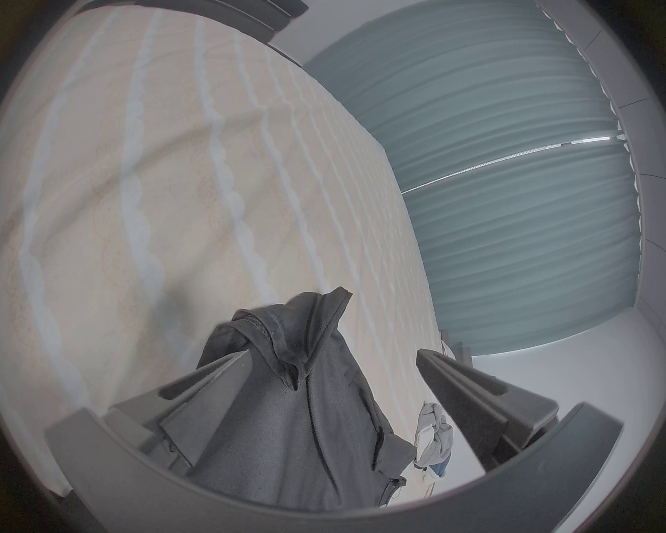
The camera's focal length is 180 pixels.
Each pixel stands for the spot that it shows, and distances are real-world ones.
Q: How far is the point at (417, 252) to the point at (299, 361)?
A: Around 964 mm, point to point.
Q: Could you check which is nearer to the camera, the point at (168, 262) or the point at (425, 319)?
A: Going with the point at (168, 262).
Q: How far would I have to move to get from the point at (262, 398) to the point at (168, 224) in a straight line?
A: About 141 mm, straight-line.
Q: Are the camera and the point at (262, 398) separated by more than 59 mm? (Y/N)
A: Y
